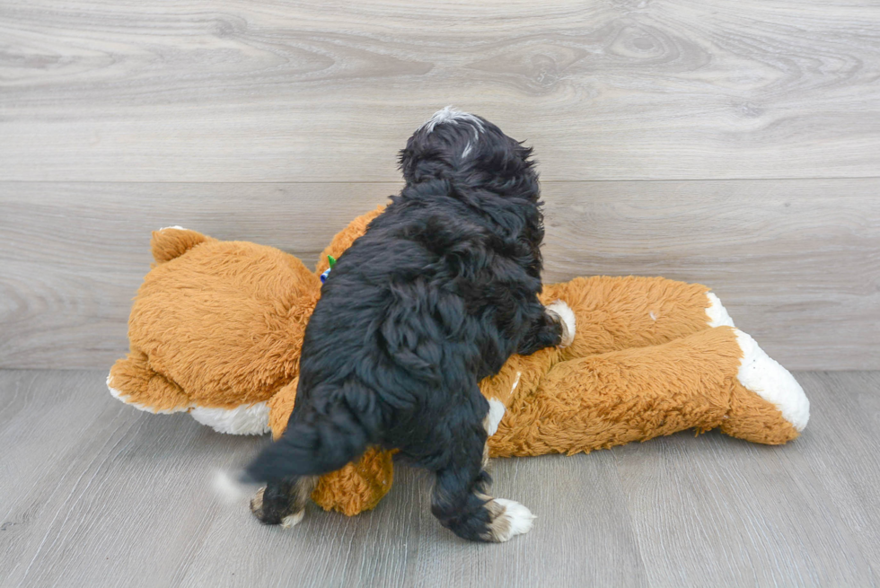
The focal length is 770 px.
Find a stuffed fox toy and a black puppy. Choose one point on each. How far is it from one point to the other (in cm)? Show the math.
Stuffed fox toy: pixel (532, 401), depth ~ 68.1 cm
Black puppy: pixel (422, 330), depth ~ 54.0 cm
Difference in the image plane ~ 11.7 cm
Depth difference = 68.1 - 54.0 = 14.1 cm
Distance = sqrt(difference in the image plane**2 + depth difference**2) = sqrt(11.7**2 + 14.1**2) = 18.3 cm
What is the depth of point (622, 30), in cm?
73.1
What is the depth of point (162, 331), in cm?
68.0
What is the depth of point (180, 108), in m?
0.769
